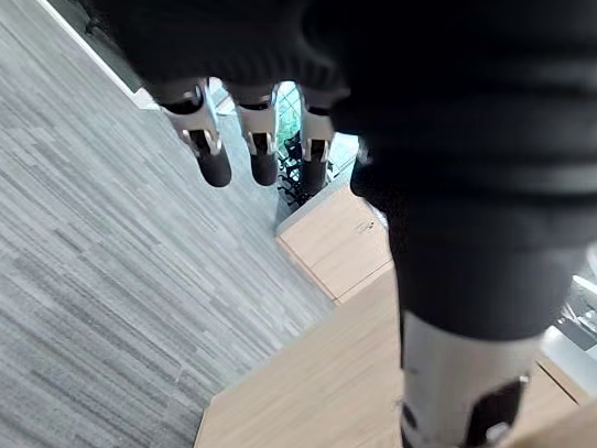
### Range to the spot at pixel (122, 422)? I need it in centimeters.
77.2 centimeters

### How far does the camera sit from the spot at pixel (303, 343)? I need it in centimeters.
84.8 centimeters

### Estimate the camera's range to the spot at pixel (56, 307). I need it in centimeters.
84.0 centimeters

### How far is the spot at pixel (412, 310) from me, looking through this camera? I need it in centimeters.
6.9 centimeters

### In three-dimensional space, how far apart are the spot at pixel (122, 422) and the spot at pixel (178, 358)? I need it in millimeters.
286 millimeters

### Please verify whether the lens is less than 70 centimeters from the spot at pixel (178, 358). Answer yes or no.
no

